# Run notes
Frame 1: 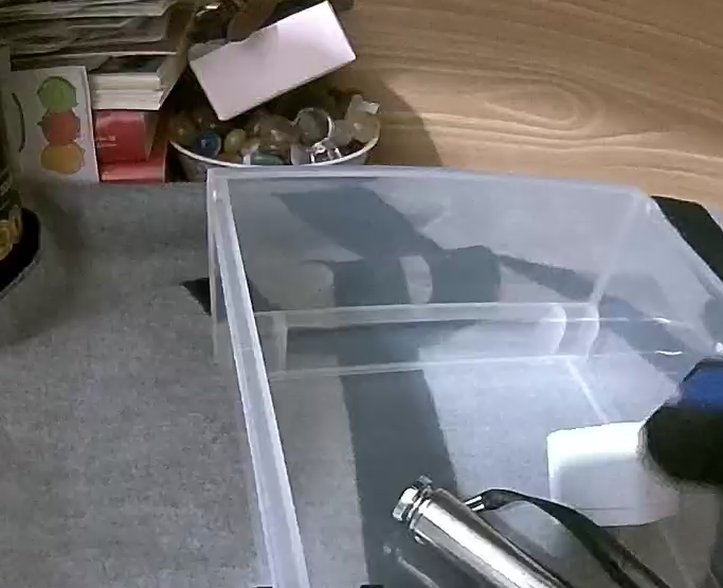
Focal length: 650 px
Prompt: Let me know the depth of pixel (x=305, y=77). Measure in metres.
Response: 0.292 m

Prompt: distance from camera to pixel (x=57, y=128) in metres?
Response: 0.246 m

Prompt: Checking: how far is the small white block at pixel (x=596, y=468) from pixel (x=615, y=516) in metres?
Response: 0.016 m

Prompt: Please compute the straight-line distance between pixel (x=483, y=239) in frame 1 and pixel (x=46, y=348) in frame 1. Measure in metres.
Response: 0.160 m

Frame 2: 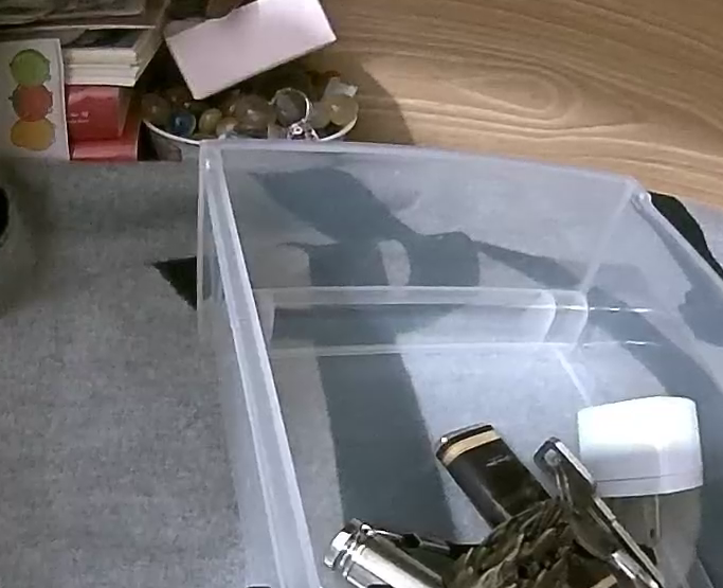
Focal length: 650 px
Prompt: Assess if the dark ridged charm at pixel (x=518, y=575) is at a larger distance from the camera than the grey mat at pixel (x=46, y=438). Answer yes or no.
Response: No

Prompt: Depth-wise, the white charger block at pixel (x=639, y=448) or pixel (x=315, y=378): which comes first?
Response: The white charger block at pixel (x=639, y=448)

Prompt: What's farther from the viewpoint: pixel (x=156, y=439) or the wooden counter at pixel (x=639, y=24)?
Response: The wooden counter at pixel (x=639, y=24)

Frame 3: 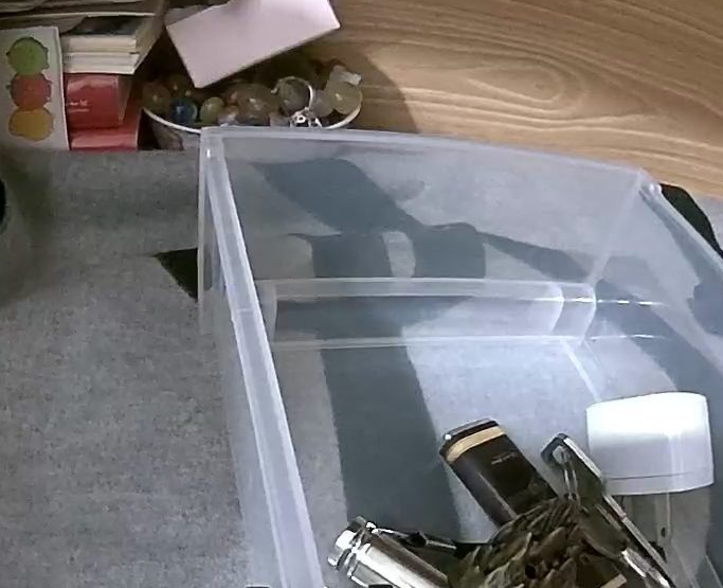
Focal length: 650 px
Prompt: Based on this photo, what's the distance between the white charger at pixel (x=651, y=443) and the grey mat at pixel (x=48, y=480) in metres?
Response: 0.174 m

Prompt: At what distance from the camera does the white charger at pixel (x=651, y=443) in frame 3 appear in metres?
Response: 0.174 m

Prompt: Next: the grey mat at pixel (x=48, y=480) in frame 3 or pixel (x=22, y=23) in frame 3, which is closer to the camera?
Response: The grey mat at pixel (x=48, y=480) in frame 3

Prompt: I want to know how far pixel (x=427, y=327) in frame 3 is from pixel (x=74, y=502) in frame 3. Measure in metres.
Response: 0.137 m

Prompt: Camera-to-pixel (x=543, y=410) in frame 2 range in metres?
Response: 0.231 m

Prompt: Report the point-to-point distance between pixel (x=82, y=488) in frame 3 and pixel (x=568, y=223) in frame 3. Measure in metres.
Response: 0.185 m

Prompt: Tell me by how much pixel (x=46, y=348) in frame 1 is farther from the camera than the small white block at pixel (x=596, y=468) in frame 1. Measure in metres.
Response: 0.034 m

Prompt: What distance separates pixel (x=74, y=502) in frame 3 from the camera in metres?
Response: 0.158 m

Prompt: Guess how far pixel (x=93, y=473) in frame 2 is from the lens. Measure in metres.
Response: 0.171 m

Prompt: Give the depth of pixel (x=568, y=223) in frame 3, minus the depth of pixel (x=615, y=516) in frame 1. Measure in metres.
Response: 0.054 m

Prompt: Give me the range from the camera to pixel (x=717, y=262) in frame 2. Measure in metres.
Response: 0.365 m

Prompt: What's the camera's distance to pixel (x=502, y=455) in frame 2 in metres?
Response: 0.188 m

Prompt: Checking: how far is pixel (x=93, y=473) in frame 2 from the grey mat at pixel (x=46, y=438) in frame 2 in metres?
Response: 0.021 m

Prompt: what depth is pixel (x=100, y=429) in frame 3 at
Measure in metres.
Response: 0.178 m

